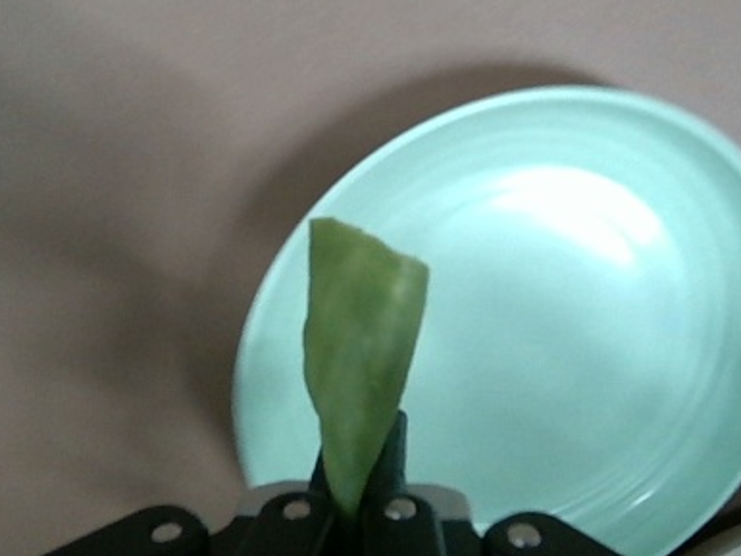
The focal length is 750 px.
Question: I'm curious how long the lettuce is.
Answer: 1.9 in

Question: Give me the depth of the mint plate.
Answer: 10.1 in

